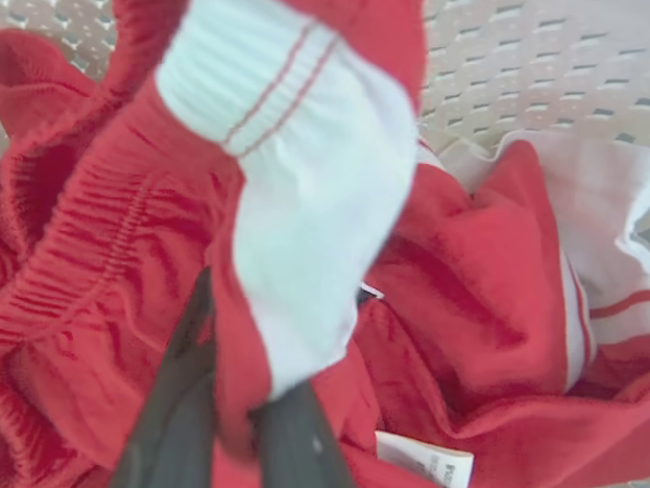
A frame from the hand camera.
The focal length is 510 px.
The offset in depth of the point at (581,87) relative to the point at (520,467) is 24 mm.
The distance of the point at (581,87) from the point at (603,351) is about 85 mm.
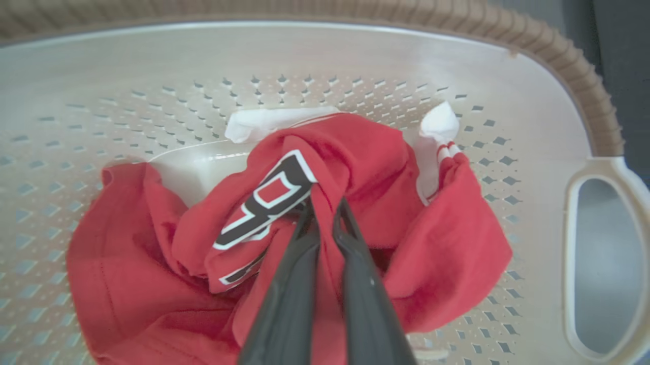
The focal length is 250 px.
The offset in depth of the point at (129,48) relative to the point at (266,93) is -61 mm.
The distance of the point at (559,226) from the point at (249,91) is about 200 mm.
